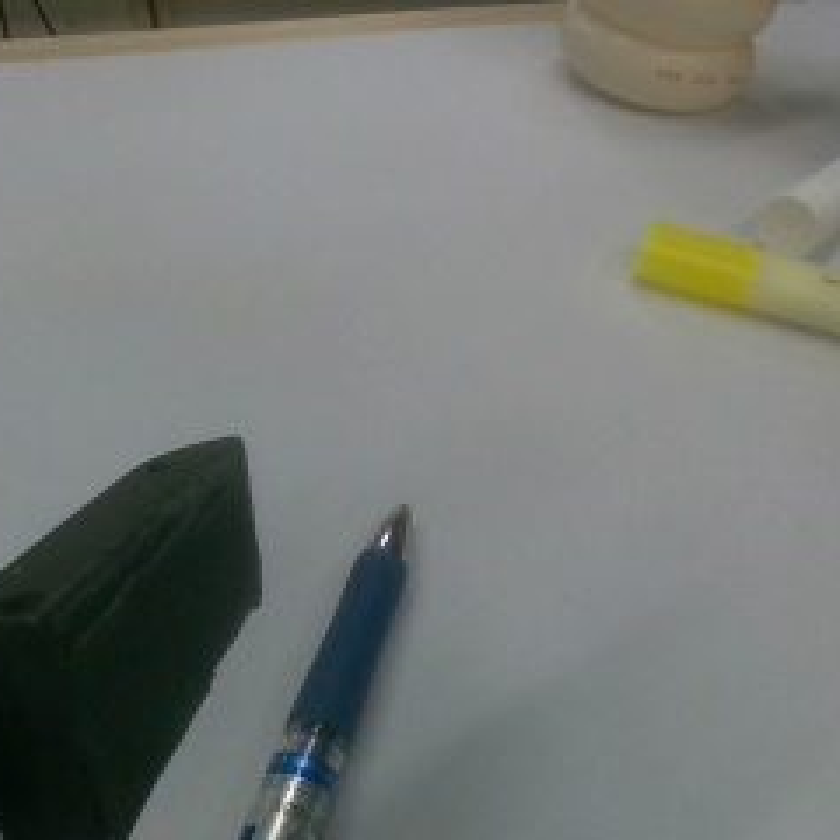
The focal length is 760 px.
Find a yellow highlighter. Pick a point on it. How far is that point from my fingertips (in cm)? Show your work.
Where the fingertips would meet: at (587, 470), depth: about 11.4 cm
Yellow highlighter: at (694, 264), depth: about 25.4 cm
Ahead = object depth - fingertip depth = 25.4 - 11.4 = 14.0 cm
Right of the fingertips: about 4.8 cm
Down from the fingertips: about -6.0 cm
Straight-line distance = sqrt(ahead^2 + right^2 + down^2) = sqrt(14.0^2 + 4.8^2 + (-6.0)^2) = 16.0 cm
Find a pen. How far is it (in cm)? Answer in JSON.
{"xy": [295, 792], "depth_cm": 12.5}
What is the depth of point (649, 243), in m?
0.258
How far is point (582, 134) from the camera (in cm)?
35.1
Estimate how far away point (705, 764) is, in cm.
14.6
